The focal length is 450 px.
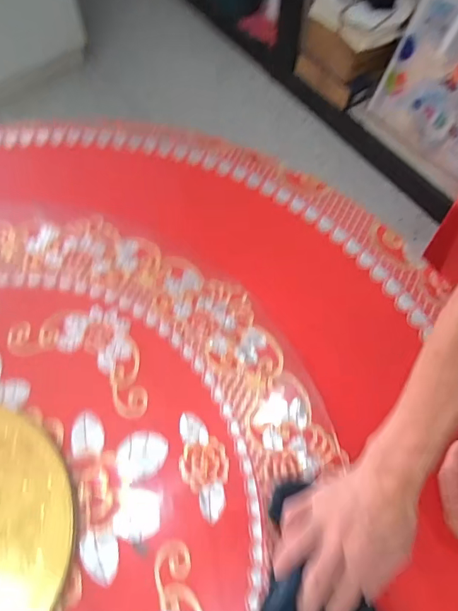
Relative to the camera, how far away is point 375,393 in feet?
2.125

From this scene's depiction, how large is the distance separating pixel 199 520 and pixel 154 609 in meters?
0.102

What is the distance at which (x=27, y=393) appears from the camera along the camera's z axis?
0.580 metres

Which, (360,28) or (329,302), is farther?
(360,28)

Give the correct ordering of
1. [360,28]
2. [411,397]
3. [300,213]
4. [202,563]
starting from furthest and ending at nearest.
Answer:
[360,28]
[300,213]
[202,563]
[411,397]

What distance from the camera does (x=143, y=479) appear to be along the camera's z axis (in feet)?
1.746

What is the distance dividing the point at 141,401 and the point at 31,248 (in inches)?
11.68

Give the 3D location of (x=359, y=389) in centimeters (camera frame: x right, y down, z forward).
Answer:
(18.7, 12.5, 65.1)

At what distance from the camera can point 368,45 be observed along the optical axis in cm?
156.6

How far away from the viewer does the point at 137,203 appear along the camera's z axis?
2.455 feet

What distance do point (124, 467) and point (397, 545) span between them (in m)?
0.317

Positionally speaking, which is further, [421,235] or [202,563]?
[421,235]

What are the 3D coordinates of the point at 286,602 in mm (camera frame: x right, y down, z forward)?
(57, 295, 422)

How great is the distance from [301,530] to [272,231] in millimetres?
457

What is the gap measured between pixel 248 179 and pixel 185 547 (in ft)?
1.868

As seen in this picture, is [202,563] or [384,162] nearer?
[202,563]

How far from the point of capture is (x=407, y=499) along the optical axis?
1.367 feet

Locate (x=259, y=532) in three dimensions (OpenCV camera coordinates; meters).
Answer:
(0.035, 0.265, 0.503)

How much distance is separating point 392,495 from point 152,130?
2.241 ft

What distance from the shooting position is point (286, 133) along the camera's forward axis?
5.673 feet

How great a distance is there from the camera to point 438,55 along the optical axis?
4.661ft

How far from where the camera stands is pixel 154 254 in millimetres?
701

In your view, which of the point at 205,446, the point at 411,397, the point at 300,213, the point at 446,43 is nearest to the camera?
the point at 411,397
